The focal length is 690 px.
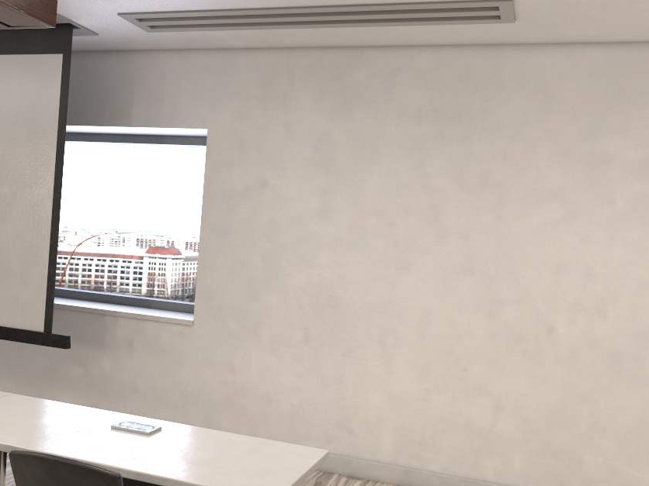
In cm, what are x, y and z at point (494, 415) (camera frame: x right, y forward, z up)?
(109, 442, -110)

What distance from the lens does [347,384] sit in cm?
471

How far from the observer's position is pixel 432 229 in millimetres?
4561

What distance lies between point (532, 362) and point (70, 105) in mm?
3953

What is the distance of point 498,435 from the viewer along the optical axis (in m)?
4.41

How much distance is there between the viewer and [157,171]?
223 inches

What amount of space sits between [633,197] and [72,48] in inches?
165

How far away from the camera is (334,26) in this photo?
4294 millimetres

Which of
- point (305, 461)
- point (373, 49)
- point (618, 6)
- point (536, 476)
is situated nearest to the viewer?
point (305, 461)

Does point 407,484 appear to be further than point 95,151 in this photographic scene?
No

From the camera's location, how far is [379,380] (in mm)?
4648

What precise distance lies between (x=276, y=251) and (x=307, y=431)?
4.20 ft

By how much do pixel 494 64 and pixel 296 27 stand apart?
1294mm

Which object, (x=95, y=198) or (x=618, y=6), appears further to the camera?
(x=95, y=198)

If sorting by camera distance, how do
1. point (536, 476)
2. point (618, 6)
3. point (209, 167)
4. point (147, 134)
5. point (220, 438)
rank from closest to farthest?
point (220, 438) < point (618, 6) < point (536, 476) < point (209, 167) < point (147, 134)

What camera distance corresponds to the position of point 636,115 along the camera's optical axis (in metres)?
4.21

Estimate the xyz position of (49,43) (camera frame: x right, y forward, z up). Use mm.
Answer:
(-1902, 4737, 1384)

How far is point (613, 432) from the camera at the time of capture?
421 centimetres

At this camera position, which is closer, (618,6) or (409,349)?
(618,6)

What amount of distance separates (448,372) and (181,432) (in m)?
2.26

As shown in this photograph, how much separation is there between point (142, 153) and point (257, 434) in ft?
8.18

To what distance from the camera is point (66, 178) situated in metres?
5.94

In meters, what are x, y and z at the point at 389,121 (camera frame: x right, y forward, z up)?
(0.44, 4.66, 0.82)
